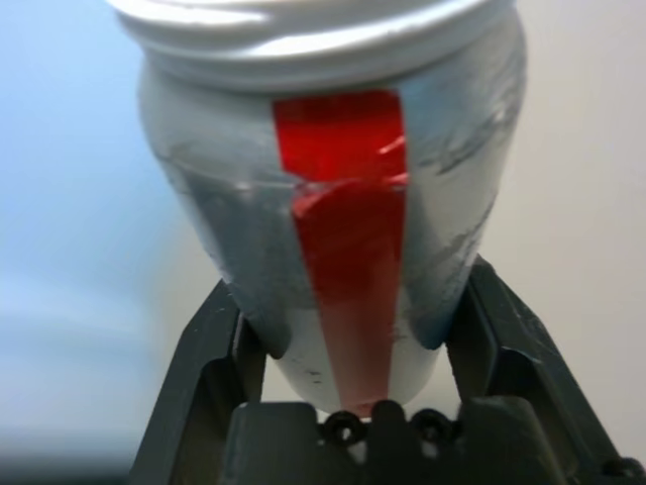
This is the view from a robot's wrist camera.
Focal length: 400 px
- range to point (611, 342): 181mm
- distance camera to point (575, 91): 240mm
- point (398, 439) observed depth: 59mm
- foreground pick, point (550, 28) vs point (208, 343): point (208, 343)
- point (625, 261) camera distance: 189mm
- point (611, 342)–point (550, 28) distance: 213mm
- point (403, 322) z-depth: 78mm
